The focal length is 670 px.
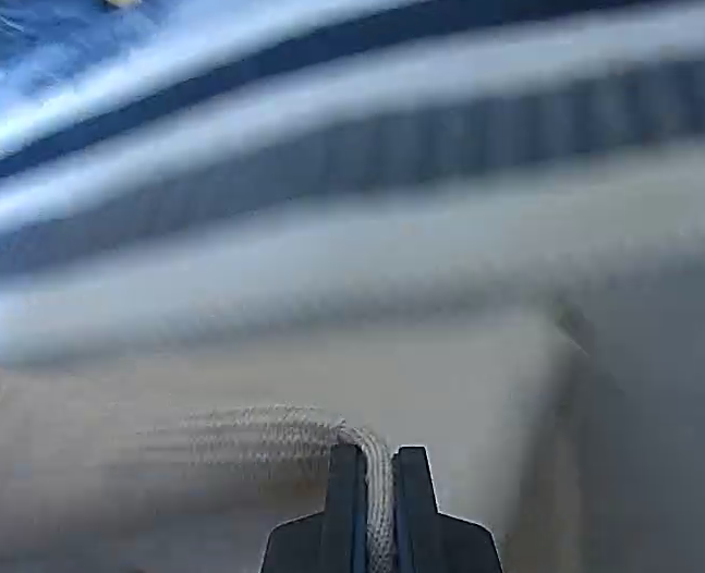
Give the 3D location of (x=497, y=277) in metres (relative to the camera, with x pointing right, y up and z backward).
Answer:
(0.072, 0.005, -0.332)

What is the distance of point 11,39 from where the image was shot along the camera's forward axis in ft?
3.23

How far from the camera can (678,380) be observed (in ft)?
0.85

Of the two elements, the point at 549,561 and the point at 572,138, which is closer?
the point at 549,561

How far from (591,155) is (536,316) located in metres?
0.11

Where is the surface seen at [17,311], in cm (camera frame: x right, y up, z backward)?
(-27.0, -1.9, -50.0)

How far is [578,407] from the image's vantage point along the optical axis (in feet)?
0.89

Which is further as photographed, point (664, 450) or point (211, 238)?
point (211, 238)

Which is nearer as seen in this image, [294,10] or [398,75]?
[398,75]

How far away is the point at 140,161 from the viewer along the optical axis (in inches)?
22.31

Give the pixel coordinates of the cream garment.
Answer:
(161, 442)

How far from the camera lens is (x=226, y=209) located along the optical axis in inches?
18.10

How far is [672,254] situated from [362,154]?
21.5 centimetres

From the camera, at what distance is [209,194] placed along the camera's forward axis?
18.92 inches

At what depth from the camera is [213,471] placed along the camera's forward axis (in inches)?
5.71

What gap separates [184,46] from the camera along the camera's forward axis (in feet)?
2.30

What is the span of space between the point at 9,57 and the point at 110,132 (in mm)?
566

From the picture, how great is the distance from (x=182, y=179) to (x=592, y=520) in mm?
395
